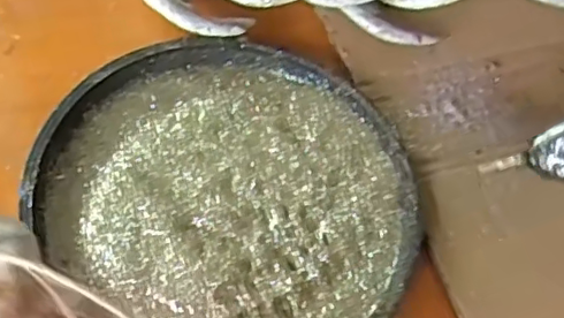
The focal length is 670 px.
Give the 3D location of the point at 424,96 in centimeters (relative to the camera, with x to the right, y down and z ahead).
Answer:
(9.5, -4.2, 46.6)

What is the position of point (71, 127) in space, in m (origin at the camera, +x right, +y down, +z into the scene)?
(-0.134, -0.020, 0.417)

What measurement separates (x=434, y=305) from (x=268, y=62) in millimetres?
194

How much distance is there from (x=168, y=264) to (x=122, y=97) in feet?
0.404

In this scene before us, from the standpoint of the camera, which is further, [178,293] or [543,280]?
[543,280]

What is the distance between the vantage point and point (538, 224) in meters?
0.429

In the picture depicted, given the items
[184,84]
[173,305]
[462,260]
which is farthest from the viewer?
[184,84]

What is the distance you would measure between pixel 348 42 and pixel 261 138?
105 millimetres

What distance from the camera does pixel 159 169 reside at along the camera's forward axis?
0.409 meters

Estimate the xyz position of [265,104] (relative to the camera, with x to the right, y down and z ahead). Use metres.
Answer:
(-0.012, -0.036, 0.444)

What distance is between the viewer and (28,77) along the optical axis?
0.444m

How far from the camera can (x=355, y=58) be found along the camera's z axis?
18.76 inches

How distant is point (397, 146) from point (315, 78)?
0.072 meters

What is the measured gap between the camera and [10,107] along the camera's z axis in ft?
1.410

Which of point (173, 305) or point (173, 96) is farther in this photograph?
point (173, 96)

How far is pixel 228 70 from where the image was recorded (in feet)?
1.515

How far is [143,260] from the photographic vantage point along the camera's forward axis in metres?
0.377

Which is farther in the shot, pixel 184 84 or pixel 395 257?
pixel 184 84

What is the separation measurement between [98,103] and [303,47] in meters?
0.156

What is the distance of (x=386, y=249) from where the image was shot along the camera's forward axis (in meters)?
0.401

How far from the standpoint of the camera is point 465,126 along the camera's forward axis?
0.457m

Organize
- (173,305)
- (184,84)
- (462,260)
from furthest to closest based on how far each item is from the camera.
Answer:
1. (184,84)
2. (462,260)
3. (173,305)

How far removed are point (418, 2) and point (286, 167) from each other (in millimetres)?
139
